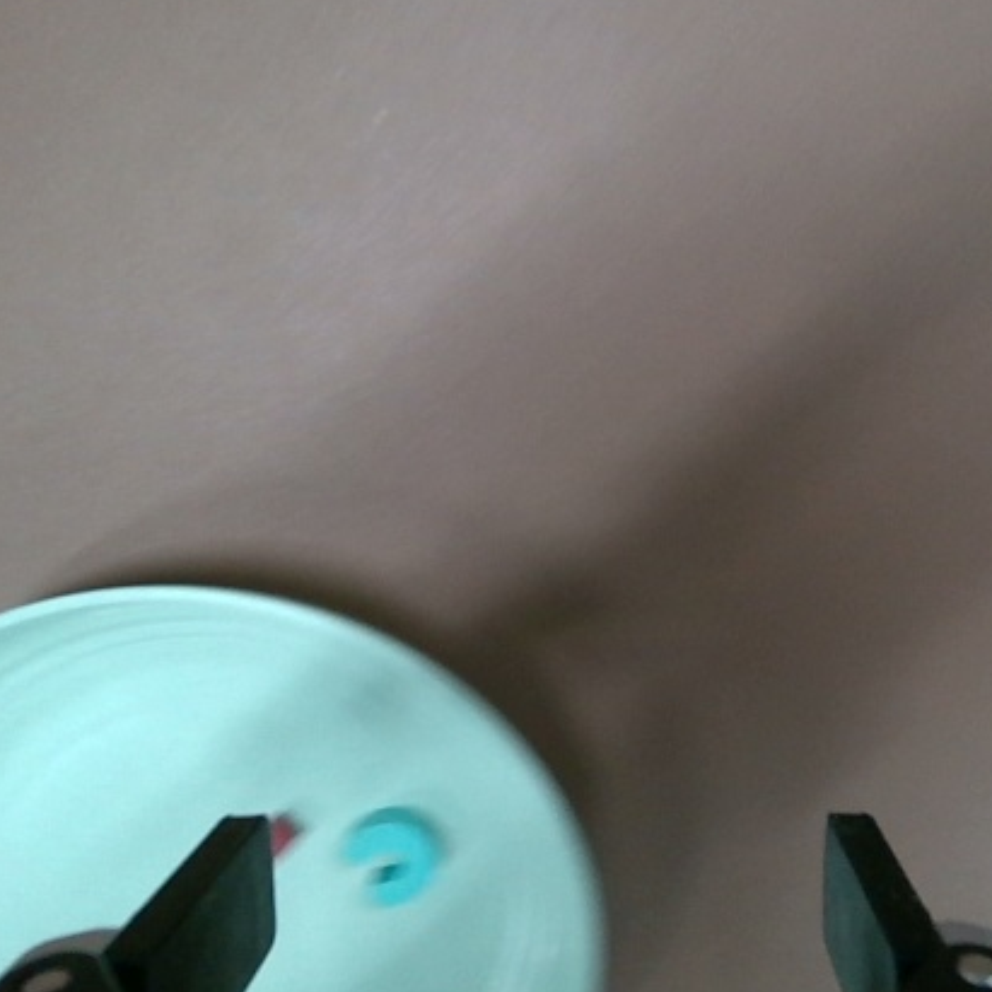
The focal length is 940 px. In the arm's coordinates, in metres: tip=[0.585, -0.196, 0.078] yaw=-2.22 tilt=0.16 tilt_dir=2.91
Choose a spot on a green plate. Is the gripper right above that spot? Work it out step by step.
Green plate: at (37, 766)
Spot straight below the gripper: (549, 645)
Error right in the picture ~ -0.129 m
Error up in the picture ~ -0.023 m
Picture right, in the arm's axes = (cos(yaw), sin(yaw)) = (cos(-2.22), sin(-2.22)) = (-0.605, -0.797)
Picture up, in the arm's axes = (-sin(yaw), cos(yaw)) = (0.797, -0.605)
Move = error right * picture right + error up * picture up = -0.129 * (-0.605, -0.797) + (-0.023) * (0.797, -0.605) = (0.060, 0.117) m
New position = tip + move = (0.585, -0.196) + (0.060, 0.117) = (0.645, -0.079) m
Distance to move = sqrt(0.060**2 + 0.117**2) = 0.131 m
Lined up (within 0.02 m)? 0.131 >= 0.02, so no
